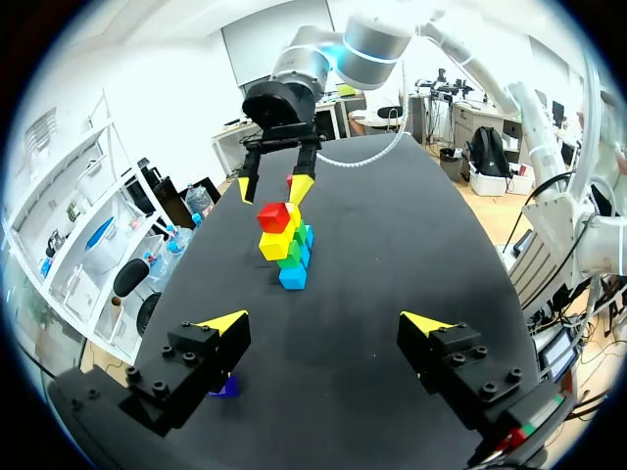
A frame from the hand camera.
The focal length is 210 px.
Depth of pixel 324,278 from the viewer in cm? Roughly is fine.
32 cm

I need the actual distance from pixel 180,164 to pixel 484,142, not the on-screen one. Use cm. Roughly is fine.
323 cm

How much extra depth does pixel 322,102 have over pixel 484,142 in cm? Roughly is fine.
99 cm

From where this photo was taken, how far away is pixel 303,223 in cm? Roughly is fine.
34 cm

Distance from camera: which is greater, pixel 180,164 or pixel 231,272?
pixel 180,164

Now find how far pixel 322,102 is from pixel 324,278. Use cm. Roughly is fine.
259 cm

